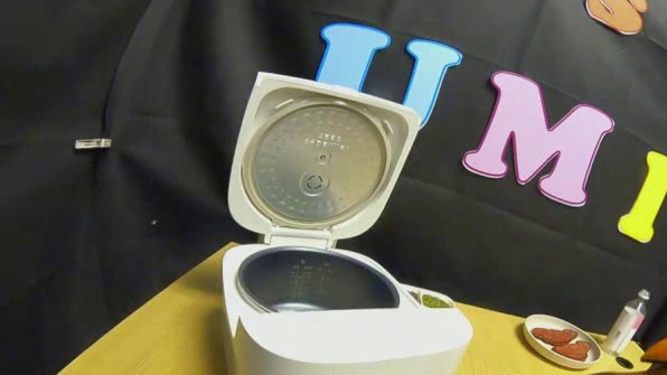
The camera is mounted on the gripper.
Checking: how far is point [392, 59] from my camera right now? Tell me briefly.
Point [392, 59] sits 804 mm from the camera.
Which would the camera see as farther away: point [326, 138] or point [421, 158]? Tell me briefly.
For point [326, 138] versus point [421, 158], the deeper object is point [421, 158].
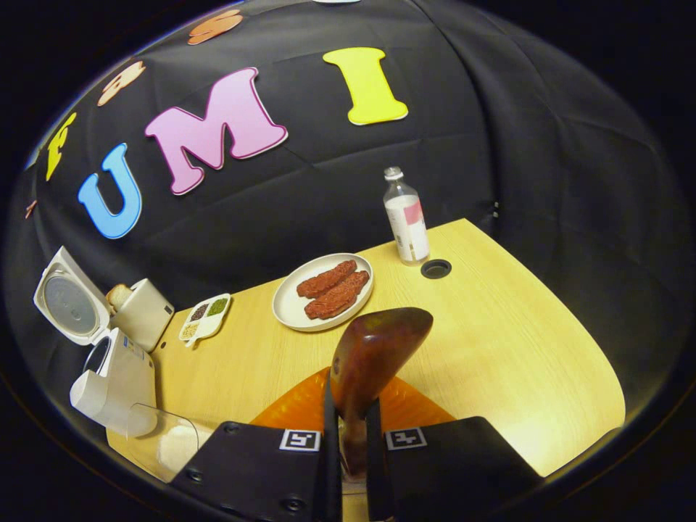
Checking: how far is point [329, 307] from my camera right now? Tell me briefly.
Point [329, 307] sits 380 mm from the camera.
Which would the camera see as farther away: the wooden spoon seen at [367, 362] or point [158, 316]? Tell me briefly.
For the wooden spoon seen at [367, 362] versus point [158, 316], the deeper object is point [158, 316].
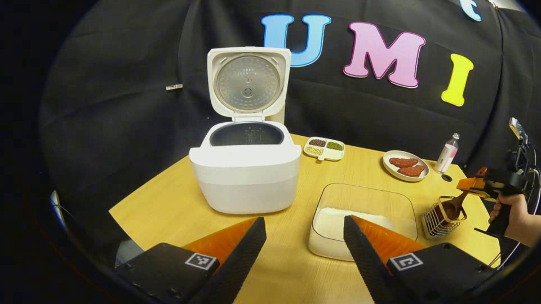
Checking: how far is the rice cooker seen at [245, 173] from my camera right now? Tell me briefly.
The rice cooker seen at [245, 173] sits 325 mm from the camera.
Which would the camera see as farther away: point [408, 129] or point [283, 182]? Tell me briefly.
For point [408, 129] versus point [283, 182], the deeper object is point [408, 129].
